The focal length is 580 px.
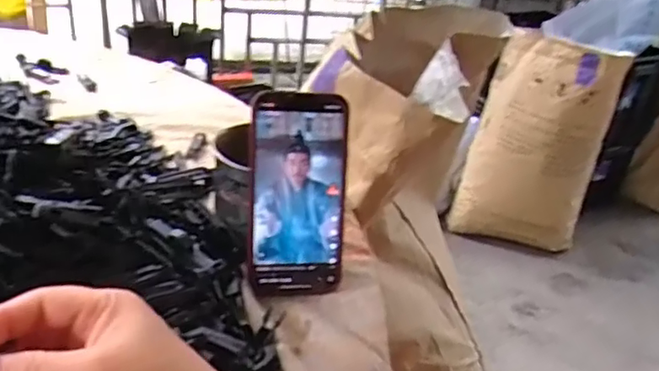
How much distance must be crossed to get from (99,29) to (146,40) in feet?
0.71

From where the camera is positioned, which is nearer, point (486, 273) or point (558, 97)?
point (558, 97)

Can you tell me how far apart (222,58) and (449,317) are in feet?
4.93

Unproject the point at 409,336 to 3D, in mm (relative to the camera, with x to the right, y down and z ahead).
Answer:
(108, 202, 773)

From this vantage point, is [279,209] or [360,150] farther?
[360,150]

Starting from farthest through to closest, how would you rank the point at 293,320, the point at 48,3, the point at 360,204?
the point at 48,3 > the point at 360,204 > the point at 293,320

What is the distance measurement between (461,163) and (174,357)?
134.8cm

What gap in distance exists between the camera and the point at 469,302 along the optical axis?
4.814 feet

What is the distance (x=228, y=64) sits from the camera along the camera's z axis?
208.7 centimetres

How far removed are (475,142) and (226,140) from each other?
1067mm

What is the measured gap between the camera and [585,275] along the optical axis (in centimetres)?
147.6

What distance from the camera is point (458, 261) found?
1.54 meters

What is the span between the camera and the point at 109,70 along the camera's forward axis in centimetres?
78.0

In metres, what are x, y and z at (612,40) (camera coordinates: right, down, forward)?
(0.601, -0.307, 1.229)

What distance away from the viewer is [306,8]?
75.40 inches

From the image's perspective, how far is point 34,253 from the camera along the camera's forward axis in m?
0.35

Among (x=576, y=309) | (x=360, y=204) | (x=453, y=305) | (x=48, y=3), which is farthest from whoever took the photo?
(x=48, y=3)

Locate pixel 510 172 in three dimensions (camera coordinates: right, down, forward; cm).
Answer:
(43.6, -3.1, 139.4)

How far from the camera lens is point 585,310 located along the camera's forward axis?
1382 mm

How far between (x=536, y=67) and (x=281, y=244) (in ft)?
3.15

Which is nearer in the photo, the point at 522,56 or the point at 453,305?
the point at 453,305

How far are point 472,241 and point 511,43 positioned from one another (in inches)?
21.26

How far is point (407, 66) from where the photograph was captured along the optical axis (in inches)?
31.62
